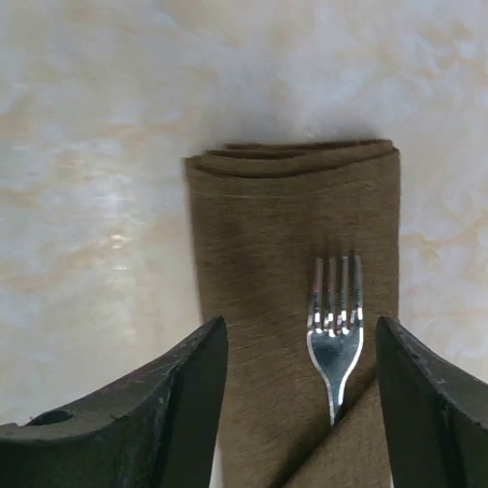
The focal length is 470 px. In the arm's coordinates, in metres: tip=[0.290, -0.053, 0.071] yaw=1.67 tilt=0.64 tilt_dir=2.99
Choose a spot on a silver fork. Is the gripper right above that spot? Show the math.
Silver fork: at (334, 325)
Going straight down, the gripper lands at: (283, 285)
Error right in the image ≈ 0.021 m
Error up in the image ≈ -0.018 m
Image right, in the arm's axes = (cos(yaw), sin(yaw)) = (cos(1.67), sin(1.67)) = (-0.099, 0.995)
Image up, in the arm's axes = (-sin(yaw), cos(yaw)) = (-0.995, -0.099)
Move = error right × image right + error up × image up = 0.021 × (-0.099, 0.995) + (-0.018) × (-0.995, -0.099) = (0.016, 0.023) m
New position = tip + move = (0.290, -0.053) + (0.016, 0.023) = (0.306, -0.030) m
Length of the move = √(0.016² + 0.023²) = 0.028 m
Lined up (within 0.02 m)? 0.028 ≥ 0.02, so no
